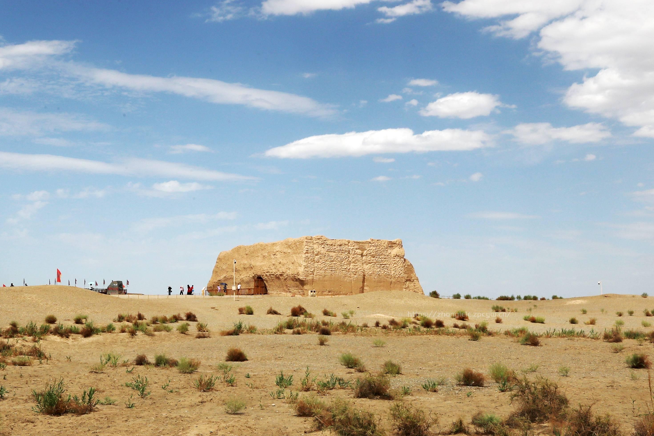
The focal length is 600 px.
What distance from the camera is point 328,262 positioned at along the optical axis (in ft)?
185

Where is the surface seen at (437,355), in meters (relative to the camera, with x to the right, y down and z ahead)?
(3.46, 4.36, 19.07)

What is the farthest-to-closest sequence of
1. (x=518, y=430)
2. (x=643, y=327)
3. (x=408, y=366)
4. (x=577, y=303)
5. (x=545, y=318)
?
(x=577, y=303), (x=545, y=318), (x=643, y=327), (x=408, y=366), (x=518, y=430)

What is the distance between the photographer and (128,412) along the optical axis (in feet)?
35.4

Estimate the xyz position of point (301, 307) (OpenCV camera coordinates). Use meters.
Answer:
(-1.62, 5.60, 36.82)

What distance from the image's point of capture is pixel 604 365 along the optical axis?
647 inches

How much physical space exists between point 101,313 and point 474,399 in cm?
2618

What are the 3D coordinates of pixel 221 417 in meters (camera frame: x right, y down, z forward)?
(-1.87, 3.53, 10.39)

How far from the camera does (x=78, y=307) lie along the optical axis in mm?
33585

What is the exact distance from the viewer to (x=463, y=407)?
1106 centimetres

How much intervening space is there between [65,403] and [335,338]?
14.2 meters

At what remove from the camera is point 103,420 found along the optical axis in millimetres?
10116

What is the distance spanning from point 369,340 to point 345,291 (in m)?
33.8

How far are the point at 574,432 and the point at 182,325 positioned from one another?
22.0 meters

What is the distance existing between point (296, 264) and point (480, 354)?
36.7 meters

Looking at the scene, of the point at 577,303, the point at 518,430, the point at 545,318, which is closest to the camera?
the point at 518,430

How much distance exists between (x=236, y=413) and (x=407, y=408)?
11.1 feet

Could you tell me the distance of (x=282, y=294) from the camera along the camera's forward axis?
174ft

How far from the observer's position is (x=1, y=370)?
1484 cm

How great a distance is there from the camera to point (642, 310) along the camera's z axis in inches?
1641

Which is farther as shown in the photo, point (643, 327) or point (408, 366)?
point (643, 327)

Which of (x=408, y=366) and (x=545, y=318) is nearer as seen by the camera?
(x=408, y=366)
